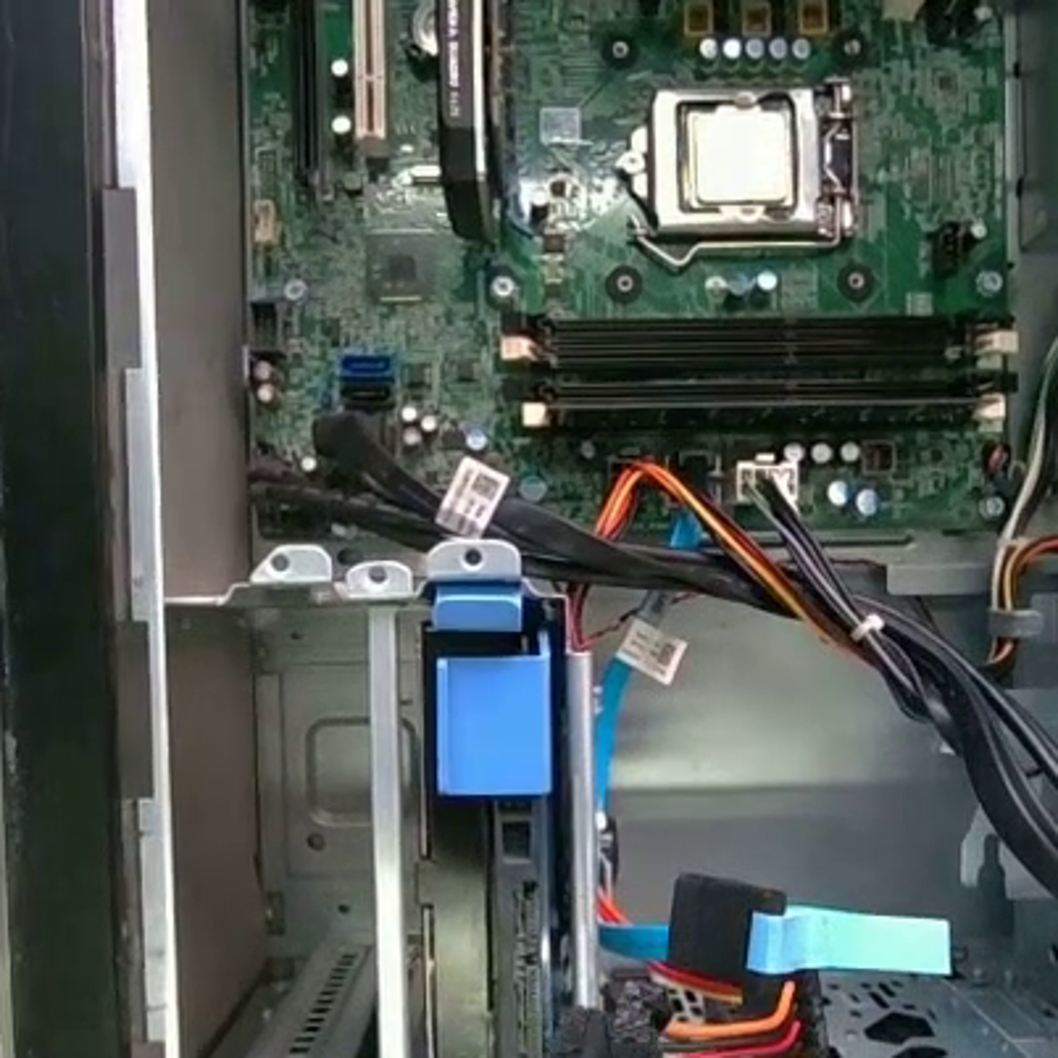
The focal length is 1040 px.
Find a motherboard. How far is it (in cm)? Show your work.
Position in the image: (569, 238)
Endpoints: (251, 267), (1009, 267)
Size in pixels = 1009 - 251 = 758 px
Real size ~ 24.4 cm
Depth = focal length * real size / size in pixels = 1040 * 24.4 / 758 = 33.5 cm
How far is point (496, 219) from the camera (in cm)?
31.2
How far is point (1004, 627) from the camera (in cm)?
31.4
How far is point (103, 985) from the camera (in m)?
0.179
